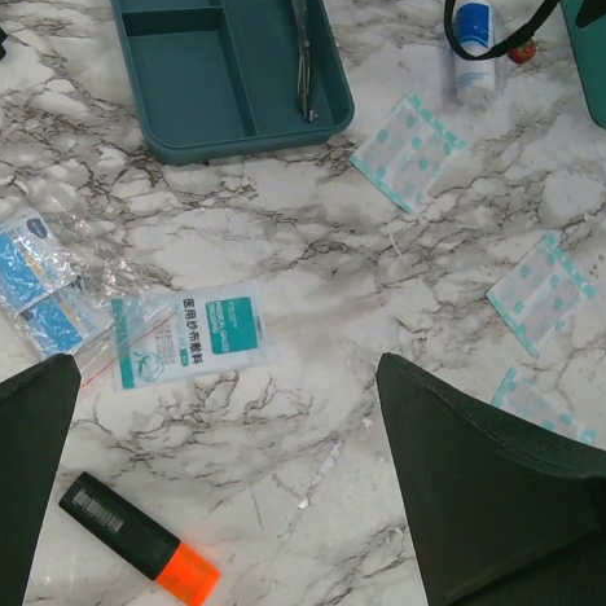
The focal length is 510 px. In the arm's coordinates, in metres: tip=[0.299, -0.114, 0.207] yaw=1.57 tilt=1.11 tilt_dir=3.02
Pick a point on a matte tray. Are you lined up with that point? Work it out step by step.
Matte tray: at (210, 49)
Going straight down, the gripper lands at: (170, 395)
Offset right in the picture ≈ 0.020 m
Offset up in the picture ≈ 0.257 m
Picture right, in the arm's axes = (cos(yaw), sin(yaw)) = (cos(1.57), sin(1.57)) = (0.001, 1.000)
Picture up, in the arm's axes = (-sin(yaw), cos(yaw)) = (-1.000, 0.001)
Move = offset right × picture right + offset up × picture up = 0.020 × (0.001, 1.000) + 0.257 × (-1.000, 0.001) = (-0.257, 0.020) m
Target = tip + move = (0.299, -0.114) + (-0.257, 0.020) = (0.042, -0.094) m
Length of the move = √((-0.257)² + 0.020²) = 0.258 m
Lined up (within 0.02 m)? 0.258 ≥ 0.02, so no
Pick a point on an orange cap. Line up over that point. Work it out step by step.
Orange cap: at (189, 576)
Going straight down, the gripper lands at: (170, 395)
Offset right in the picture ≈ 0.014 m
Offset up in the picture ≈ -0.108 m
Picture right, in the arm's axes = (cos(yaw), sin(yaw)) = (cos(1.57), sin(1.57)) = (0.001, 1.000)
Picture up, in the arm's axes = (-sin(yaw), cos(yaw)) = (-1.000, 0.001)
Move = offset right × picture right + offset up × picture up = 0.014 × (0.001, 1.000) + (-0.108) × (-1.000, 0.001) = (0.108, 0.014) m
Target = tip + move = (0.299, -0.114) + (0.108, 0.014) = (0.407, -0.100) m
Length of the move = √(0.108² + 0.014²) = 0.109 m
Lined up before the move (within 0.02 m)? 0.109 ≥ 0.02, so no
